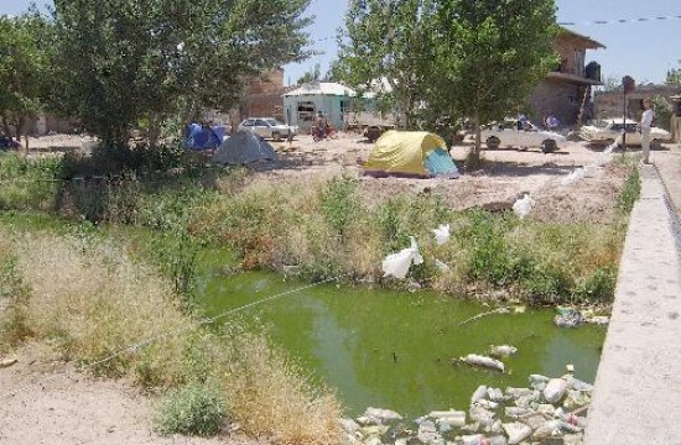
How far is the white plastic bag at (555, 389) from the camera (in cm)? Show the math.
Endpoints: (555, 377), (555, 404)
Real span ≈ 26.3 cm
Span in pixels = 404 - 377 = 27 px
Focal length ≈ 720 px
Distance = focal length × real span / span in pixels = 720 × 26.3 / 27 = 701.3 cm
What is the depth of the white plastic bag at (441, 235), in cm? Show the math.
Endpoints: (441, 224), (441, 244)
Real span ≈ 32.0 cm
Span in pixels = 244 - 224 = 20 px
Distance = focal length × real span / span in pixels = 720 × 32.0 / 20 = 1152.0 cm
